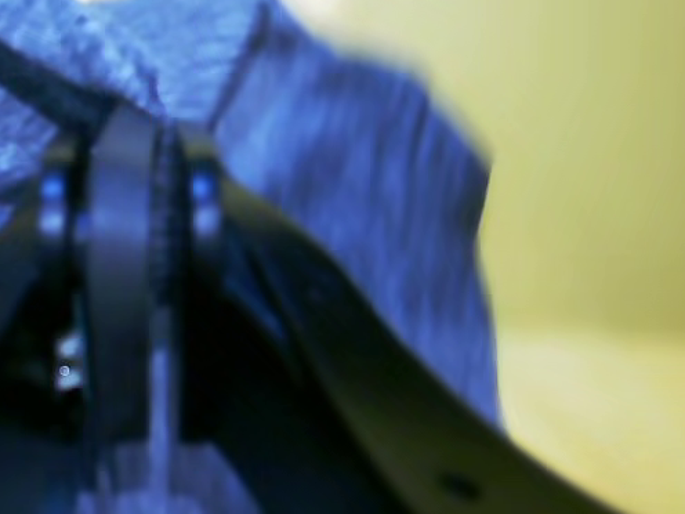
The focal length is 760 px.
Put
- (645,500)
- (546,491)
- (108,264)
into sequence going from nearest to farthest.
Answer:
(546,491) → (108,264) → (645,500)

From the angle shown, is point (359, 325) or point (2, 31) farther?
point (2, 31)

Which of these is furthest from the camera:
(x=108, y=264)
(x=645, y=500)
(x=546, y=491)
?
(x=645, y=500)

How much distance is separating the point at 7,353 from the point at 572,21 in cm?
16.7

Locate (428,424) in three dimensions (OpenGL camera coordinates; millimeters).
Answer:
(7, -14, -69)

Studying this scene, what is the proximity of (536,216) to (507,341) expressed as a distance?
1.18 inches

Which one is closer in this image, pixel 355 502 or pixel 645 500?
pixel 355 502

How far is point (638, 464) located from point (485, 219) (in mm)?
58

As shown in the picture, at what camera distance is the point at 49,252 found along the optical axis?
8.6cm

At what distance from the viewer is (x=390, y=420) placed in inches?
2.71

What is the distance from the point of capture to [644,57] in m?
0.199

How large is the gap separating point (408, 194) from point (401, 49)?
4.6cm

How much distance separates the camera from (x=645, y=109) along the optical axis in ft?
0.636

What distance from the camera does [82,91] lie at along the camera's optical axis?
11.7 centimetres

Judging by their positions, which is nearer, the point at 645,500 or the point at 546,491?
the point at 546,491

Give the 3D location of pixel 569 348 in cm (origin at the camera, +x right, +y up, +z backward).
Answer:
(4.6, -1.9, -17.1)

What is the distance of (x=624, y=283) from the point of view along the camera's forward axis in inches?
7.07

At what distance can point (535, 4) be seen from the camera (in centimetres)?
19.7

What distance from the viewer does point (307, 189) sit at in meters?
0.144

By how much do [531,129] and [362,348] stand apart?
12.0 centimetres

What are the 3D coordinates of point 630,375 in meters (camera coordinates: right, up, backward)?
(0.058, -0.024, -0.175)

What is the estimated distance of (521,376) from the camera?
0.542 ft

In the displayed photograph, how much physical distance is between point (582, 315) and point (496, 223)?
2.6cm
